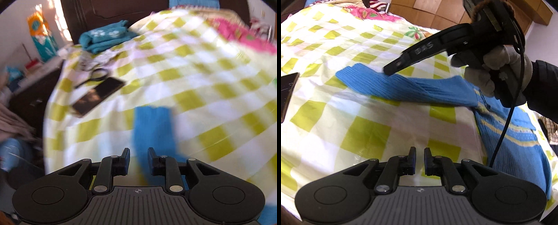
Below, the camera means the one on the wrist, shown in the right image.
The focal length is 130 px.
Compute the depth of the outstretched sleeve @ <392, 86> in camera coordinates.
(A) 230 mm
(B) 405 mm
(A)

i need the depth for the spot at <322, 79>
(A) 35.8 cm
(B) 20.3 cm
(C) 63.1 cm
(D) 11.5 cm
(B)

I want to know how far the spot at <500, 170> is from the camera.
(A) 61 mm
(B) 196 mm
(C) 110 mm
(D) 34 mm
(B)

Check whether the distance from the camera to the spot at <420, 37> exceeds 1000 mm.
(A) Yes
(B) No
(B)

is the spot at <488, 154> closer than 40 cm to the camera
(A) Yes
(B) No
(A)

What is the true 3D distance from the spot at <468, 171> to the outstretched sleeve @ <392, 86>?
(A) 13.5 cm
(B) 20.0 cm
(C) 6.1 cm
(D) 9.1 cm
(B)

